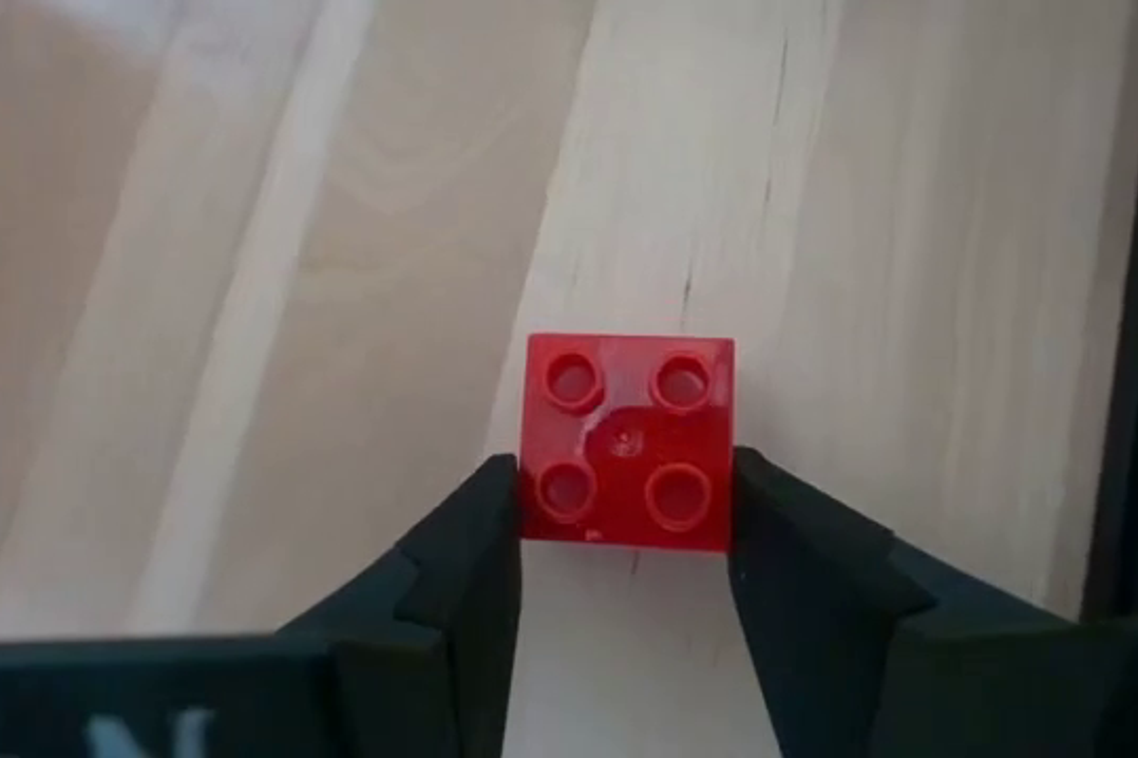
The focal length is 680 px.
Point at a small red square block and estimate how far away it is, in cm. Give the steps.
Location: (628, 465)
Endpoints: (522, 438), (733, 446)
Size in the image = √((733 − 522)² + (446 − 438)²) = 211 px
Physical size ≈ 3.2 cm
Distance from the camera = focal length × physical size ÷ size in the image = 680 × 3.2 ÷ 211 = 10.3 cm
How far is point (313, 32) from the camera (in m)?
0.142
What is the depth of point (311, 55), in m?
0.141
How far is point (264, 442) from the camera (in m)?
0.129
